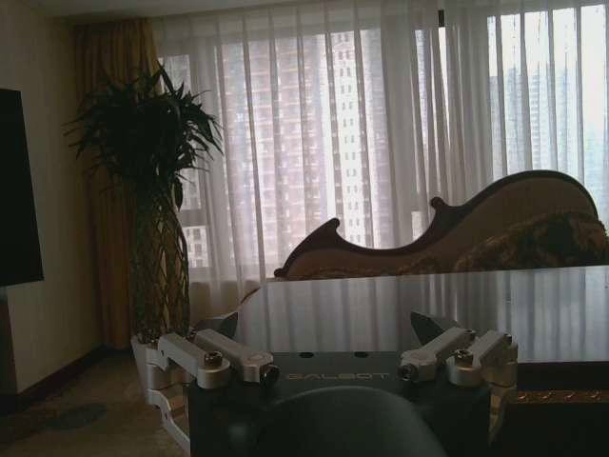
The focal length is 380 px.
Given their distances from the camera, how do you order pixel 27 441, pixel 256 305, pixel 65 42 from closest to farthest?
1. pixel 256 305
2. pixel 27 441
3. pixel 65 42

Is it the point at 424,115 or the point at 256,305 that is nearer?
the point at 256,305

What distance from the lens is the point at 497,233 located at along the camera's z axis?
183.1 cm

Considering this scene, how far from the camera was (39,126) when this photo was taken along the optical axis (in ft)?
7.267

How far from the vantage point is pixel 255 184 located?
8.647ft

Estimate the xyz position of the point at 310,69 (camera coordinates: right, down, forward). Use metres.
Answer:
(0.035, -1.124, 2.566)

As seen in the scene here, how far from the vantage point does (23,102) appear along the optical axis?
6.909 feet

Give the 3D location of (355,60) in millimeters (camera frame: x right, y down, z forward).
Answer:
(339, -1173, 2542)

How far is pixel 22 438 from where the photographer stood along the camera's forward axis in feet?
5.629

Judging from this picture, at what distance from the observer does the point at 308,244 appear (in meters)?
2.043

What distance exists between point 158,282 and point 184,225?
974 millimetres

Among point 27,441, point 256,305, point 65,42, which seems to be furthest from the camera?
point 65,42

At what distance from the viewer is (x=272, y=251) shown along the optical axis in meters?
2.663

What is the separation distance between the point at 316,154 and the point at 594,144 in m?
1.857

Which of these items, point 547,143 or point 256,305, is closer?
point 256,305

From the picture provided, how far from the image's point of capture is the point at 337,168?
8.519ft

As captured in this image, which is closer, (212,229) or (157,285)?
(157,285)

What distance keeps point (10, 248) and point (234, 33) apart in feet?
6.247

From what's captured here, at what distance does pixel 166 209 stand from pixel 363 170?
4.353 ft

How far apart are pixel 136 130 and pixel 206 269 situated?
1.212 m

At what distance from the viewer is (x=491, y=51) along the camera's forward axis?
2.501m

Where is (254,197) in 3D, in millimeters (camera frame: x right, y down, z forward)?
(-360, -248, 2646)

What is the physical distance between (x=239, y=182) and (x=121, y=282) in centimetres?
107.0
